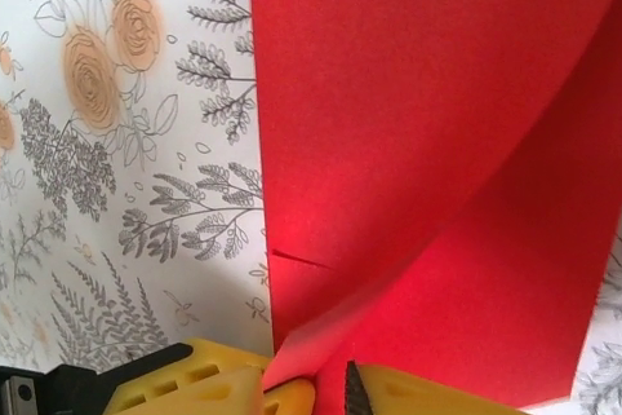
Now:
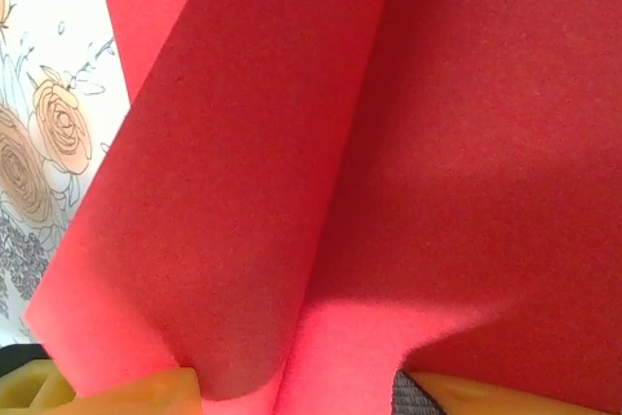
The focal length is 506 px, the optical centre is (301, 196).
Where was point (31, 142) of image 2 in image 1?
[106, 54]
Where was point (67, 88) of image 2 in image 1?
out of view
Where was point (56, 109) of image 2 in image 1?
[131, 17]
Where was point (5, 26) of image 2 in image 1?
out of view
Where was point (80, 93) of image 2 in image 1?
out of view
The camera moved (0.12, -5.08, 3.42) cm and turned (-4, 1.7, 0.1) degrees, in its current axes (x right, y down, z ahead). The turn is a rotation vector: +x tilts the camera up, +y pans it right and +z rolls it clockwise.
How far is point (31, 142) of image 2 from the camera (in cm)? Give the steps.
Match in image 1: (106, 54)
Lens distortion: small
Without the rotation = (106, 54) rotated by (4, -1.7, -0.1) degrees = (84, 13)
Shift in y = 13 - 142 = -129 px
Pixels from centre = 13 - 196 = -183 px
Depth = (focal length · move down - pixels from centre · move ahead) / shift = (506 · (-5.08) - (-183) · 3.42) / (-129) = (-2570.48 - (-625.86)) / (-129) = -1944.62 / (-129) = 15.1 cm
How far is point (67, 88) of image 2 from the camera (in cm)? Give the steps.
Match in image 1: out of view, so can't triangulate
Depth ≈ 12.7 cm
